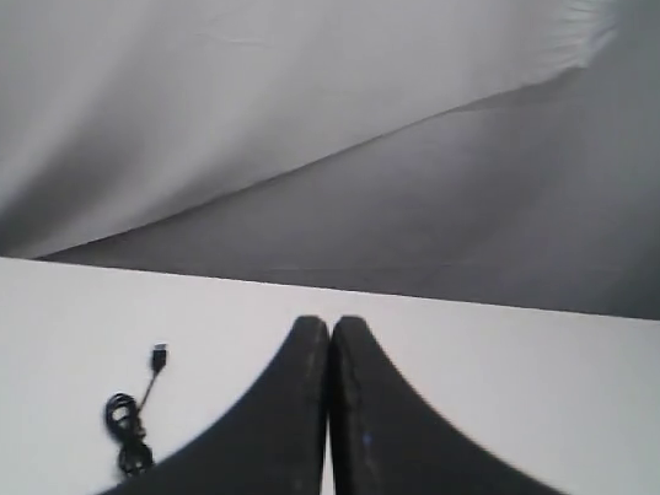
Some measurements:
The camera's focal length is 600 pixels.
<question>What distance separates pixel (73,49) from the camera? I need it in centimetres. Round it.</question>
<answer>85</answer>
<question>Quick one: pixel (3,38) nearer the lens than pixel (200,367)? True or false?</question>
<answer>False.</answer>
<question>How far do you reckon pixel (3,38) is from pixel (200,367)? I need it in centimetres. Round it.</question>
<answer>59</answer>
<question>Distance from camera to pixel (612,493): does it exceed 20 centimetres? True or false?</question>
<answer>True.</answer>
